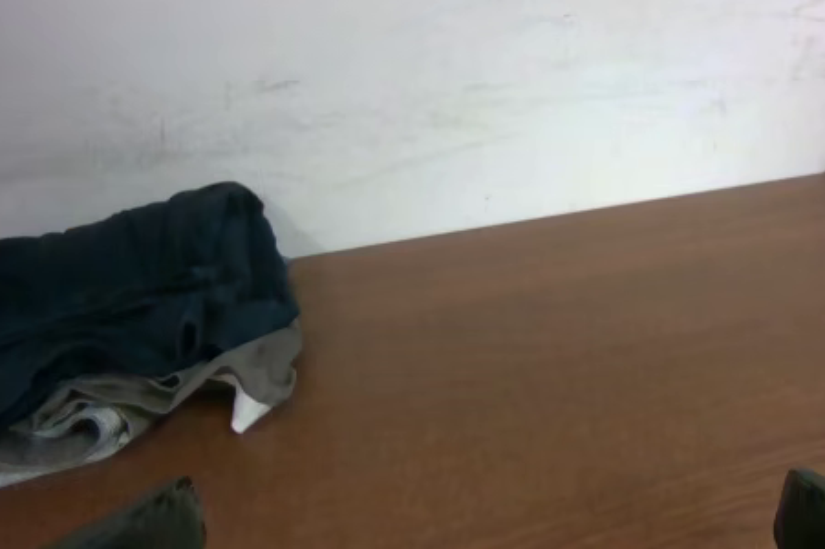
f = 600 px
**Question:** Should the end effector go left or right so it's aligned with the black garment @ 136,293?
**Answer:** left

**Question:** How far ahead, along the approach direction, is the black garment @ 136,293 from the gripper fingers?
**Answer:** 11 inches

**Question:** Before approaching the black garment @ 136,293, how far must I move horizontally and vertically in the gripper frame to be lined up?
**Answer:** left 10 inches and down 4 inches

